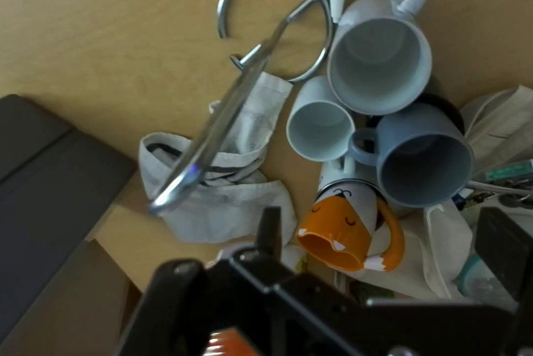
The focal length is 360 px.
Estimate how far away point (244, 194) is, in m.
0.512
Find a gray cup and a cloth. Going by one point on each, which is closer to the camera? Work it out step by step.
Gray cup: at (422, 158), depth ≈ 39.8 cm
Cloth: at (215, 216), depth ≈ 53.1 cm
Comparison: 39.8 < 53.1
Closer to the camera: gray cup
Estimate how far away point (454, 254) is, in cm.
49.1
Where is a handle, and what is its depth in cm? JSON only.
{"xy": [384, 261], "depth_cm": 41.3}
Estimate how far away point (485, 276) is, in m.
0.521
